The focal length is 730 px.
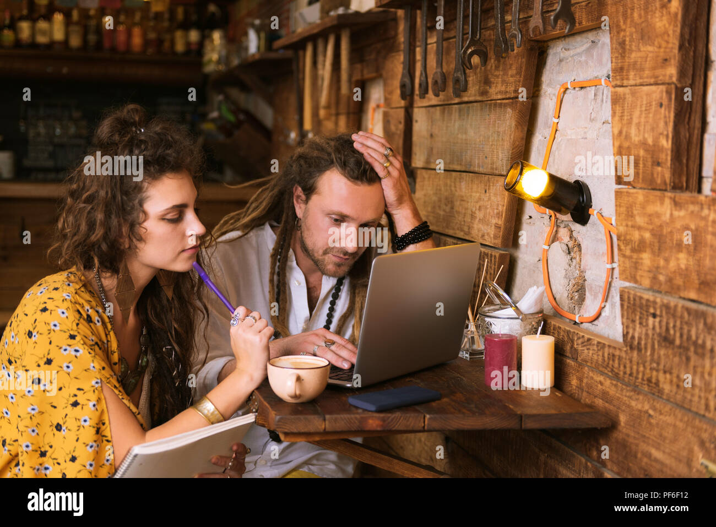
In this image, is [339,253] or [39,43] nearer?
[339,253]

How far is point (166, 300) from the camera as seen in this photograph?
5.72 feet

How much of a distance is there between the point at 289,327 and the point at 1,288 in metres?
2.56

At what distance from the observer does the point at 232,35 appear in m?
5.39

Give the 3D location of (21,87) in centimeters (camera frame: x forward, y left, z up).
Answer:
(495, 228, 120)

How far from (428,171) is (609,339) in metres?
1.03

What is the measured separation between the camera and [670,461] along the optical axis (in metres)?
1.25

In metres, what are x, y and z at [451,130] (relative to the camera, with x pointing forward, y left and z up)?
(2.18, -0.28, 0.40)

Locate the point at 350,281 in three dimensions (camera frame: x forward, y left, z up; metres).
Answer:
(2.13, 0.02, -0.05)

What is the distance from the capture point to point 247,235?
2.12 m

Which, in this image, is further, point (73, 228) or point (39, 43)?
point (39, 43)

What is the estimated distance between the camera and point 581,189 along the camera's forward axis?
62.9 inches

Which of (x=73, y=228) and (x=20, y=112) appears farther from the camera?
(x=20, y=112)

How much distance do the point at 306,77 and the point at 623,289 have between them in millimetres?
2348

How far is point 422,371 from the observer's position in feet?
5.40

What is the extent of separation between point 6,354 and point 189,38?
3819mm

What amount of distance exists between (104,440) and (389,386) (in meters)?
0.57

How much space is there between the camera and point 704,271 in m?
1.17

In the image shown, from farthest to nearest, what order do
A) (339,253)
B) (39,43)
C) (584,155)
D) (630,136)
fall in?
(39,43), (339,253), (584,155), (630,136)

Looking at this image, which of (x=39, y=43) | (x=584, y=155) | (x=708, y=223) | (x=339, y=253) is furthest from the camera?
(x=39, y=43)

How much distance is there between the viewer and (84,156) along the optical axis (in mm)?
1614

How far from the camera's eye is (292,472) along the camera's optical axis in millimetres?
1865

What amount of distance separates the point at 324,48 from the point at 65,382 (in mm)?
2186
